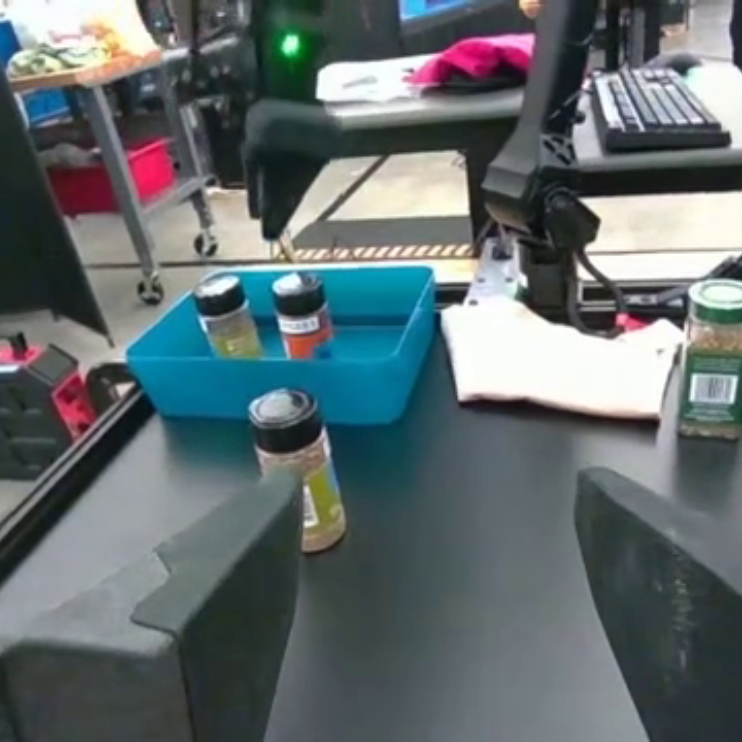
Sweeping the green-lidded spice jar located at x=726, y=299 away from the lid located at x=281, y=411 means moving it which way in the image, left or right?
Right
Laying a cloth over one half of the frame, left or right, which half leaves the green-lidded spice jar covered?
Right
